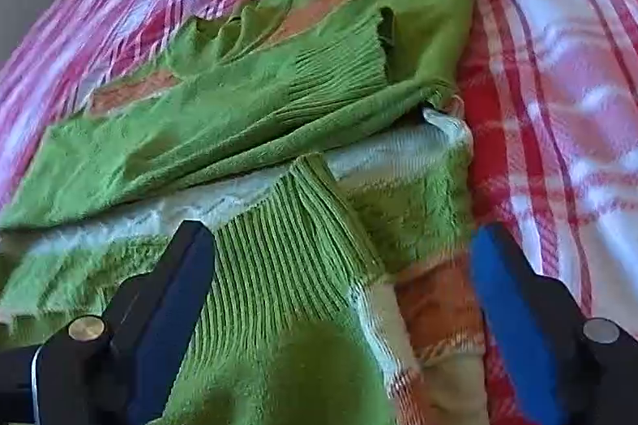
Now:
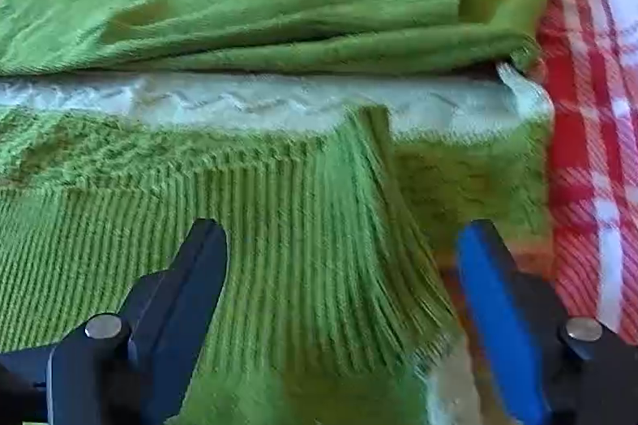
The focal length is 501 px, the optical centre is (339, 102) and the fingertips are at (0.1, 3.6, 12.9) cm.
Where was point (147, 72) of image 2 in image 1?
[166, 195]
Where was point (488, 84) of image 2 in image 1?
[423, 128]
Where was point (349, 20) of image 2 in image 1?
[308, 109]
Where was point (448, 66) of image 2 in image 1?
[386, 124]
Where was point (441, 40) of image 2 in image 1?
[374, 105]
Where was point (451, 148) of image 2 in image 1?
[397, 190]
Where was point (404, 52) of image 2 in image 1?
[350, 123]
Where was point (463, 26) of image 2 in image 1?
[391, 86]
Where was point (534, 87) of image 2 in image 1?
[452, 120]
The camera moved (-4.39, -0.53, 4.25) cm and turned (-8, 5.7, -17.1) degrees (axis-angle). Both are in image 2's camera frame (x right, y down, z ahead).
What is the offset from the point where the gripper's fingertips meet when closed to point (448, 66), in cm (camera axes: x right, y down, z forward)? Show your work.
Same point in image 1: (386, 124)
Lens distortion: small
With the camera's turn undone = (386, 124) rotated by (8, -5.7, 17.1) degrees = (339, 60)
Disparity in x = 339 - 448 = -109 px
Pixels from centre = 339 - 339 = 0 px
Depth = (focal length * move right - pixels from centre * move ahead) / disparity = (501 * (-4.39) - 0 * 4.25) / (-109) = (-2199.39 - 0) / (-109) = -2199.39 / (-109) = 20.2 cm
Right of the camera = (x - centre x) * depth / focal length = (448 - 339) * 20.2 / 501 = 4.4 cm
Down from the camera = (y - centre y) * depth / focal length = (66 - 102) * 20.2 / 501 = -1.5 cm
Offset = (right, down, depth) - fingertips = (4.4, -1.5, 20.2) - (0.1, 3.6, 12.9) = (4.3, -5.1, 7.3) cm
Between the fingers? no
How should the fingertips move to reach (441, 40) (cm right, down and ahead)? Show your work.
Same point in image 1: (374, 105)
Lens distortion: small
With the camera's turn undone = (374, 105) rotated by (8, -5.7, 17.1) degrees = (333, 39)
Disparity in x = 333 - 441 = -108 px
Pixels from centre = 333 - 339 = -6 px
Depth = (focal length * move right - pixels from centre * move ahead) / disparity = (501 * (-4.39) - (-6) * 4.25) / (-108) = (-2199.39 - (-25.5)) / (-108) = -2173.89 / (-108) = 20.1 cm
Right of the camera = (x - centre x) * depth / focal length = (441 - 339) * 20.1 / 501 = 4.1 cm
Down from the camera = (y - centre y) * depth / focal length = (40 - 102) * 20.1 / 501 = -2.5 cm
Offset = (right, down, depth) - fingertips = (4.1, -2.5, 20.1) - (0.1, 3.6, 12.9) = (4.0, -6.1, 7.2) cm
Between the fingers? no
